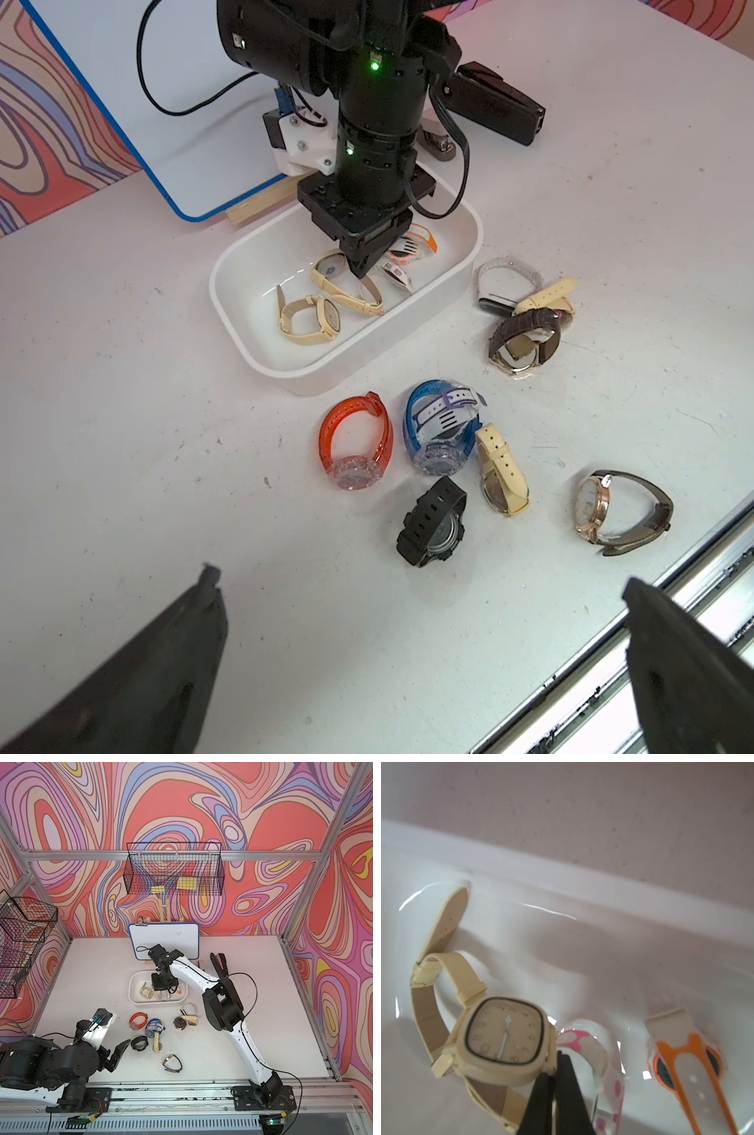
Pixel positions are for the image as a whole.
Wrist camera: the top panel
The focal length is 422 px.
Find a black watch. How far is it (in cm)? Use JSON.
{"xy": [434, 521], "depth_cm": 28.4}
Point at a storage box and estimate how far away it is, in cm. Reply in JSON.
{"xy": [334, 377], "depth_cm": 38.4}
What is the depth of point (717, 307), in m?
0.405
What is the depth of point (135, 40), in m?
0.352
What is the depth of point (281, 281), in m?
0.459
